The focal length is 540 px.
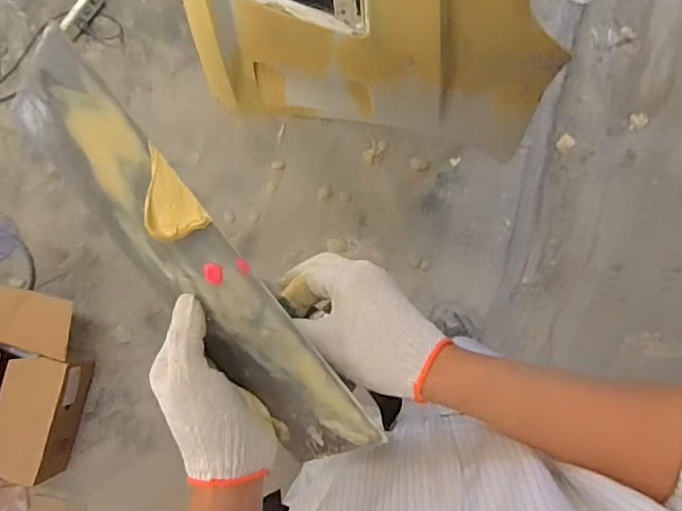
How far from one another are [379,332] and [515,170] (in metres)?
1.219

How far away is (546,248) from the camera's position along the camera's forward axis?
1.504 meters

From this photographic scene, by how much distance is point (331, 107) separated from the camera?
2.570 ft

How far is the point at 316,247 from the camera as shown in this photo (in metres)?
1.486

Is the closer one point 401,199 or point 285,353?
point 285,353

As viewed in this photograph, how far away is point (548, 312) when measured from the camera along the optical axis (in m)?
1.465

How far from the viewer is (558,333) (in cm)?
145.4

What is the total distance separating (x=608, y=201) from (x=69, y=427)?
1.562 meters

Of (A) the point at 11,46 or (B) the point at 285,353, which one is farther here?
(A) the point at 11,46

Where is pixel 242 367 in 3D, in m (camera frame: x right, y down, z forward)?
(-0.074, 0.083, 0.396)

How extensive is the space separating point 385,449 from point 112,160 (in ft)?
1.004

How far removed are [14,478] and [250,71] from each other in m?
1.156

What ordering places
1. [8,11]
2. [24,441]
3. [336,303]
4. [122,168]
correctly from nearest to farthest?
1. [122,168]
2. [336,303]
3. [24,441]
4. [8,11]

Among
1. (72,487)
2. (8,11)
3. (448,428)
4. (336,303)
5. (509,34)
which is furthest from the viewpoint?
(8,11)

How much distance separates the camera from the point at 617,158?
5.061 feet

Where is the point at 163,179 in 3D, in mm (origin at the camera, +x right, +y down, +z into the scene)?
(-112, -48, 331)

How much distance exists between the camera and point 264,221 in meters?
1.503

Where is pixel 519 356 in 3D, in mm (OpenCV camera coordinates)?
(457, 261, 1447)

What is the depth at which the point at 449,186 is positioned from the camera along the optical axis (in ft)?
4.924

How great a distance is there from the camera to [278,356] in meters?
0.372

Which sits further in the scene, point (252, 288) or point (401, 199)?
point (401, 199)

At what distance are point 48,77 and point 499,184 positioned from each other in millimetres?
1303

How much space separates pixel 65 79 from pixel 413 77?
1.668ft
